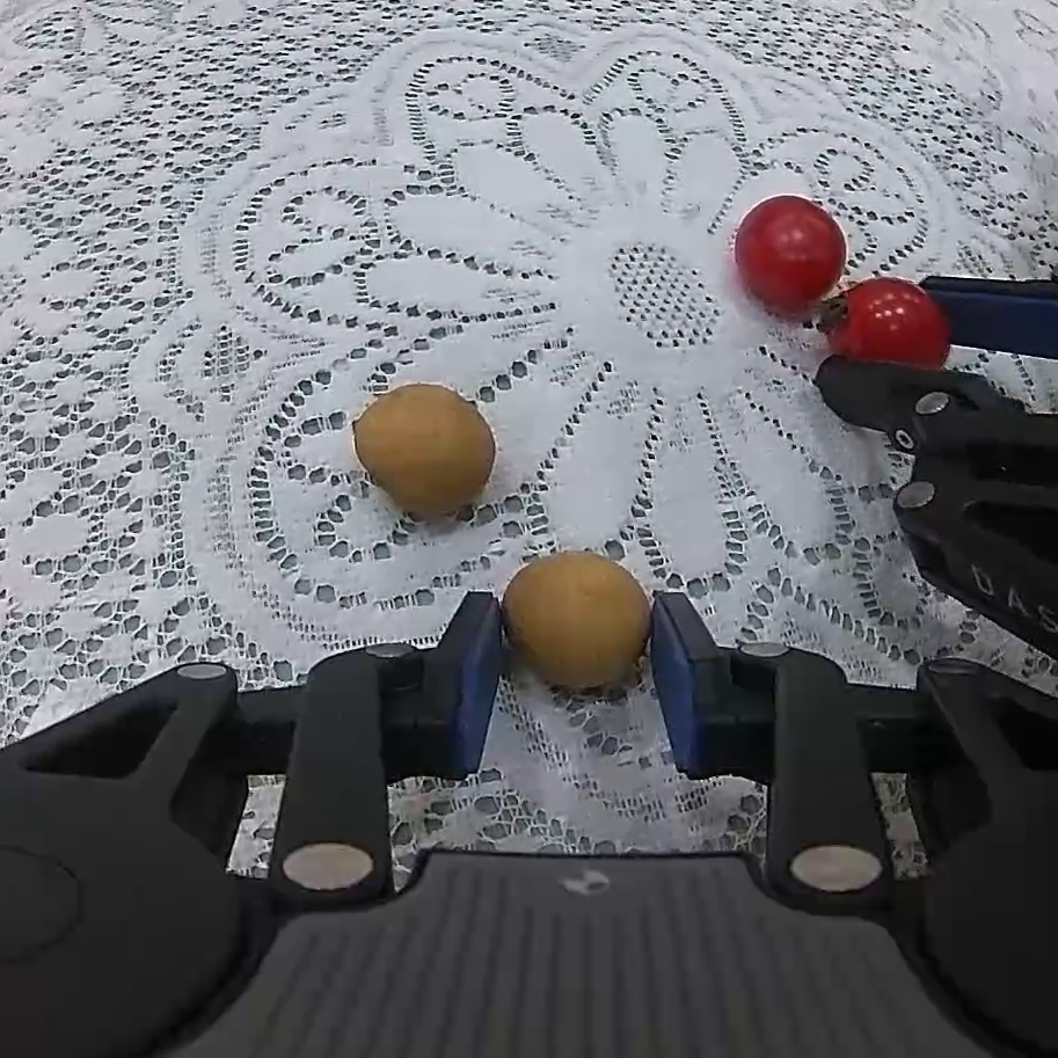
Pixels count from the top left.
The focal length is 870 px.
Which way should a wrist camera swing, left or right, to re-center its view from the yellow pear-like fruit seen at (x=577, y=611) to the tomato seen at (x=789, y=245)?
Right.
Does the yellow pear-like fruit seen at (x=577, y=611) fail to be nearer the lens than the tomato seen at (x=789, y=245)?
No.
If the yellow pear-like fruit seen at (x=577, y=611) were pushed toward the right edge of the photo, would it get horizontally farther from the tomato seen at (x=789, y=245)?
No.
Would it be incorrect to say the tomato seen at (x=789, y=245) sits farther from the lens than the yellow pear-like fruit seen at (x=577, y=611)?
No.
